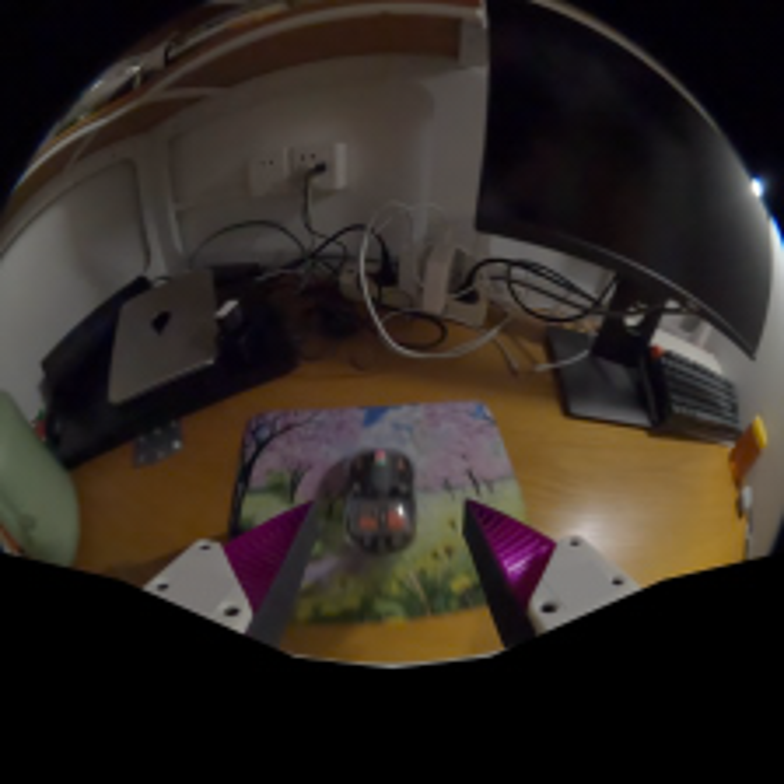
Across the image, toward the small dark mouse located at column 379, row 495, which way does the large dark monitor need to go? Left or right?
Left.
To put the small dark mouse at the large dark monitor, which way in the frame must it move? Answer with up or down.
Up.
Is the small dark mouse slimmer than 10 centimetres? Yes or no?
Yes.
